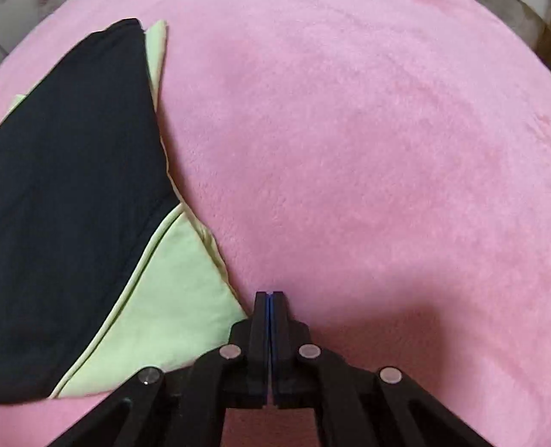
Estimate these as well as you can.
What's the depth of the point at (344, 250) in this frame?
I'd say 12.0cm.

What's the depth of the point at (212, 139) in this frame?
I'd say 14.9cm.

What's the depth of the point at (81, 214) in this frame?
I'd say 13.5cm.

What's the depth of the point at (325, 171) in this frame?
I'd say 13.3cm.

What's the depth of the point at (237, 278) in this frame?
I'd say 12.4cm.

